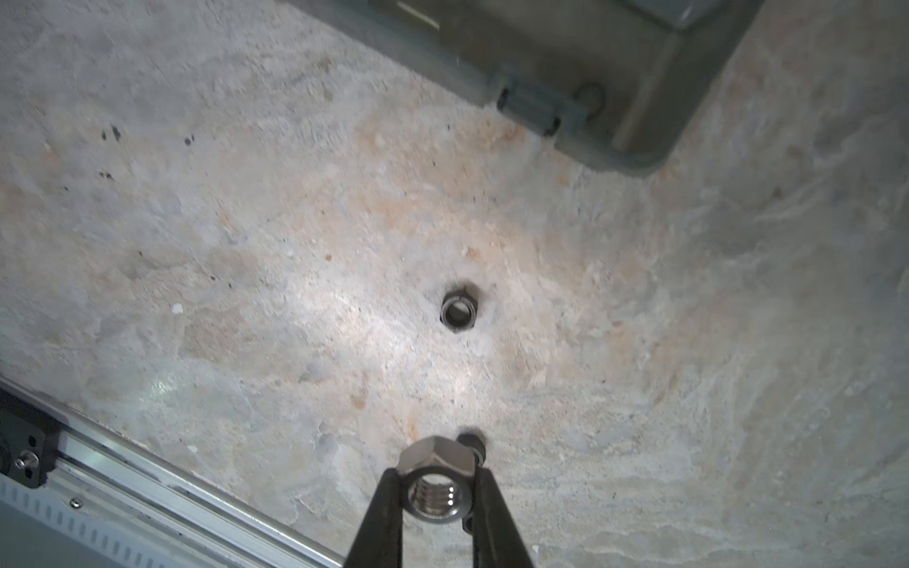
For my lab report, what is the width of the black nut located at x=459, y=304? 0.8 inches
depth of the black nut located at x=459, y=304 7.5 inches
